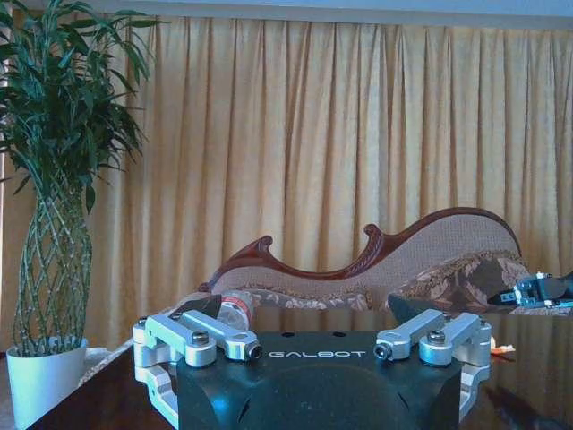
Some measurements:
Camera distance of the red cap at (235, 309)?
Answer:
About 462 mm.
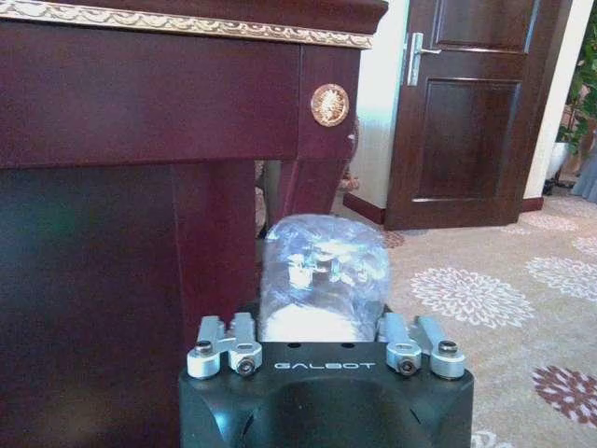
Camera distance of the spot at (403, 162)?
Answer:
About 1732 mm.
